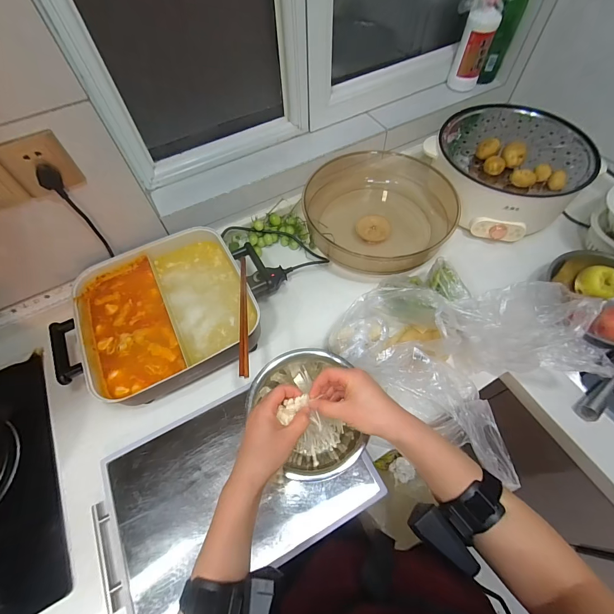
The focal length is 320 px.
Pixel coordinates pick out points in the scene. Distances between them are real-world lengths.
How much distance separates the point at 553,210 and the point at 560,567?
76.0 cm

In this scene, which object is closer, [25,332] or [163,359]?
[163,359]

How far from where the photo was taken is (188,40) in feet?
1.896

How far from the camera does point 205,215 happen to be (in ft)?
2.694

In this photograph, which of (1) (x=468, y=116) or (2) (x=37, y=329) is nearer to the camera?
(2) (x=37, y=329)

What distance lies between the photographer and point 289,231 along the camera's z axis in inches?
31.38

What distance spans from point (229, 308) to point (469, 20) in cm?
91.6

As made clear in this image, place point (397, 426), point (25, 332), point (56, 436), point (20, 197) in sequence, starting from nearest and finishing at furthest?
point (397, 426) < point (20, 197) < point (56, 436) < point (25, 332)

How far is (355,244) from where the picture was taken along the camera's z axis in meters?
0.823

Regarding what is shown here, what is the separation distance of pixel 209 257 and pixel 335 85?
0.517 m

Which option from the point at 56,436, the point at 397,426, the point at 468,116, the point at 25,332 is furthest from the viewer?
the point at 468,116

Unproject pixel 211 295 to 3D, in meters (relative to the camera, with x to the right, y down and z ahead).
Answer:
(-0.196, -0.023, 0.650)

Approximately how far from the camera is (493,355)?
0.577 m

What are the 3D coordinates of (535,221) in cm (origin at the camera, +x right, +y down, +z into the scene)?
(55.9, -20.9, 77.8)

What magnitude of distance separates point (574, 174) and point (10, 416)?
1241 mm

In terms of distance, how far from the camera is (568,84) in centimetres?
86.2

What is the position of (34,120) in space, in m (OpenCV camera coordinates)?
(-0.398, -0.272, 0.464)

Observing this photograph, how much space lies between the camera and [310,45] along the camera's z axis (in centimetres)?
66.5

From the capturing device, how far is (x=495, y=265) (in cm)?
80.0

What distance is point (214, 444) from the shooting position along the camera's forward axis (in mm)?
554

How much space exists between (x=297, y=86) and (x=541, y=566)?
88.5 cm

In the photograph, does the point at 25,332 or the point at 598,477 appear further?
the point at 25,332

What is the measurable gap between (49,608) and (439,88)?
1.375m
